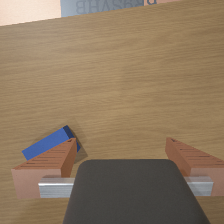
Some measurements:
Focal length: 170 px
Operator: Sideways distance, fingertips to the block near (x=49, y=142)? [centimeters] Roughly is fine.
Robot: It comes to 9 centimeters to the left.
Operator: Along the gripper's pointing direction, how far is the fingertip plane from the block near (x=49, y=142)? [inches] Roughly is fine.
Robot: 2 inches in the pointing direction.
